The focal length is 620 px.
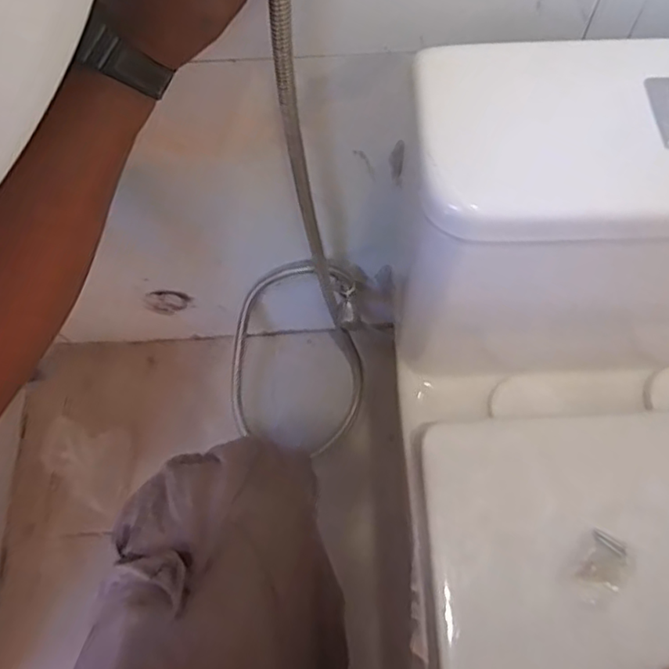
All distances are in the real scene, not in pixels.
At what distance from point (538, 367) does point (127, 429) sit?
604 mm

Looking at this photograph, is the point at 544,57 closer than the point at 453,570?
Yes

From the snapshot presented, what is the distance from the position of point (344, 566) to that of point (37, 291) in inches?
26.61

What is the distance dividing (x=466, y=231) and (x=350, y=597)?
698 mm

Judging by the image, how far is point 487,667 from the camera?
1.491 feet

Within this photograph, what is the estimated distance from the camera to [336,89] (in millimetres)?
453

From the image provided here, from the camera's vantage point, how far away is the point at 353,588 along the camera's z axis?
897 millimetres

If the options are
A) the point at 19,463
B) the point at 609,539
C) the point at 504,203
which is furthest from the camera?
the point at 19,463

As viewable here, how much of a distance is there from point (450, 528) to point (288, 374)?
52.0cm

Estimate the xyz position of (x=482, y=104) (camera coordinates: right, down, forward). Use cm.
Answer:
(8.3, -12.9, 32.6)

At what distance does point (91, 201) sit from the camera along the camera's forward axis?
35.6 cm

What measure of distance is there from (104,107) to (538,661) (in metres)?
0.452

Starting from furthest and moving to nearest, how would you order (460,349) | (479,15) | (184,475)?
(184,475) > (460,349) > (479,15)

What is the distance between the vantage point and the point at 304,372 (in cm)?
95.8

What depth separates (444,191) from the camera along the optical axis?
0.317 metres

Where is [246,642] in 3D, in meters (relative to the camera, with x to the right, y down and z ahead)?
(-0.068, 0.242, 0.552)

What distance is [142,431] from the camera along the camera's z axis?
91.8cm

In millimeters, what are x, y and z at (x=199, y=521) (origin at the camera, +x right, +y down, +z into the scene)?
(-117, 160, 592)

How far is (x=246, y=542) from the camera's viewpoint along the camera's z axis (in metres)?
0.590

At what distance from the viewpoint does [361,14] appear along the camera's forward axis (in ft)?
1.261

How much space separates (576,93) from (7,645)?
3.079 feet

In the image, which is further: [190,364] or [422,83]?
[190,364]

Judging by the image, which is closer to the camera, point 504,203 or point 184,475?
point 504,203
